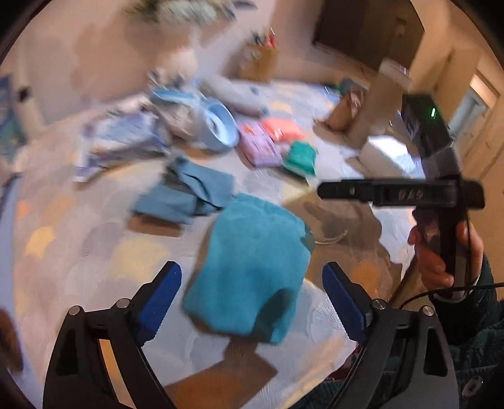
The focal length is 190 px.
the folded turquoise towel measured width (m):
0.076
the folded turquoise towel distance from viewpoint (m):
0.133
